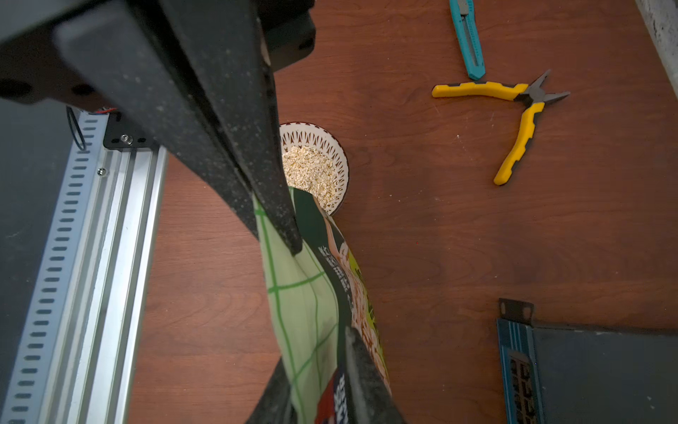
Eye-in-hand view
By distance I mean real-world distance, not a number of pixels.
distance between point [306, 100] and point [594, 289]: 41 centimetres
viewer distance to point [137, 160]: 32 centimetres
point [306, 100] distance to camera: 34 centimetres
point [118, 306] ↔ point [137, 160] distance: 17 centimetres
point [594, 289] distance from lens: 27 centimetres
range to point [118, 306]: 27 centimetres
